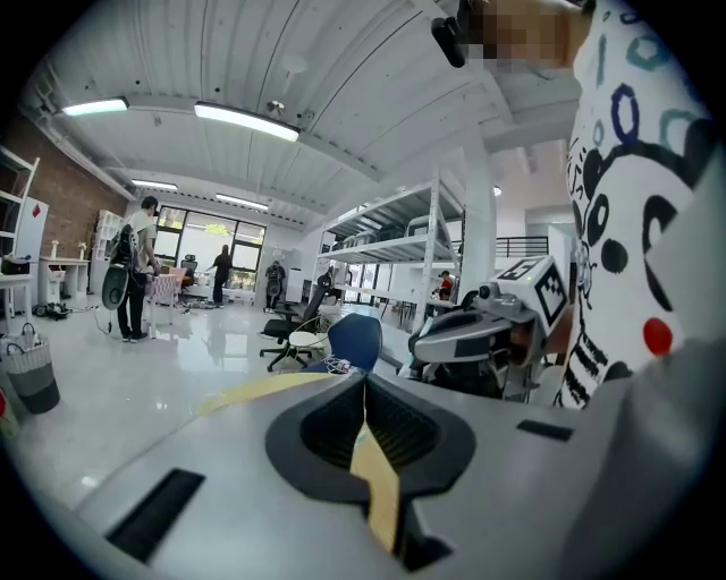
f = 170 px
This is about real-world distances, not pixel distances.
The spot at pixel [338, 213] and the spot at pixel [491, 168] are 3.1 metres apart.
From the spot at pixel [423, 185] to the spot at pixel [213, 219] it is 5.8 metres.
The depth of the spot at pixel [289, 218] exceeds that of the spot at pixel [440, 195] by 3.6 metres.
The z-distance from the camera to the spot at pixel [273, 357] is 2.0 metres.
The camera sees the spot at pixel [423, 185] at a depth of 1.2 metres.
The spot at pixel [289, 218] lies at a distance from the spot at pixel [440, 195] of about 4.9 metres.
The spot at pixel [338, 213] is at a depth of 3.7 metres.
